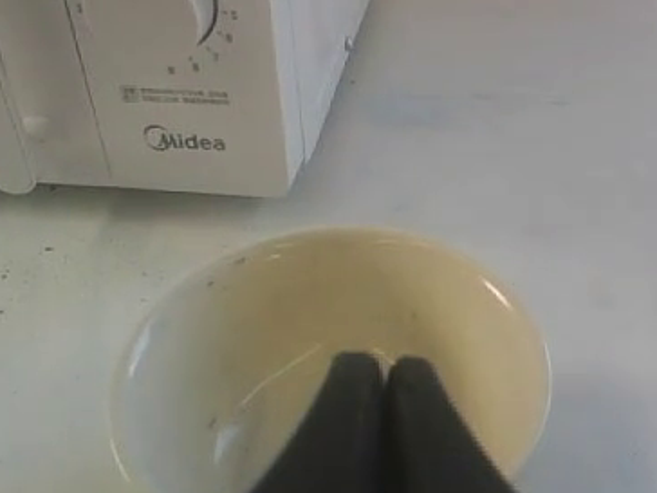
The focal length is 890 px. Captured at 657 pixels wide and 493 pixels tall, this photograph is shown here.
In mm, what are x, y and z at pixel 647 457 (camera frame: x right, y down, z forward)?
(105, 69, 294)

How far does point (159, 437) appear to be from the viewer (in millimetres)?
281

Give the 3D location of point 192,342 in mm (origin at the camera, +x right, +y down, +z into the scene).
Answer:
(-45, 32, 303)

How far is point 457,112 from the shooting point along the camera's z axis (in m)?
0.475

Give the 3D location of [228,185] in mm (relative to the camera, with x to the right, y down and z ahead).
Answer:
(-44, -27, 395)

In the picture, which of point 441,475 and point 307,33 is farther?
point 307,33

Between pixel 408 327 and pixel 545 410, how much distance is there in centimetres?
8.3

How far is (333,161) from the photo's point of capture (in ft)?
1.473

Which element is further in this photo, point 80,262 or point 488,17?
point 488,17

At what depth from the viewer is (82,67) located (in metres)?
0.358

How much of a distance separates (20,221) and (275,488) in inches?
14.94

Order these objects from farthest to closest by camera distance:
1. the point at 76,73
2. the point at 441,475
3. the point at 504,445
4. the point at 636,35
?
1. the point at 636,35
2. the point at 76,73
3. the point at 504,445
4. the point at 441,475

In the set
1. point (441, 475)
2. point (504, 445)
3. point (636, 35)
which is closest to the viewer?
point (441, 475)

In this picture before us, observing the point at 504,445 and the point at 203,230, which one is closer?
the point at 504,445

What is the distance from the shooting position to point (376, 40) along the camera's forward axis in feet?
1.816

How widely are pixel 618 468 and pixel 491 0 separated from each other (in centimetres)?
37.6

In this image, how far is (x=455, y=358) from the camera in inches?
12.14

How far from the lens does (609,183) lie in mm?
412

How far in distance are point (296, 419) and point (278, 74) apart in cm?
13.4

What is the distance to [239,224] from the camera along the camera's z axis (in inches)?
16.33

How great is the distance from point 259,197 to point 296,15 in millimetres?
95

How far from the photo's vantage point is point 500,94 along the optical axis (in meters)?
0.485

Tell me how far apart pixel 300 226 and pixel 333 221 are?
0.015m
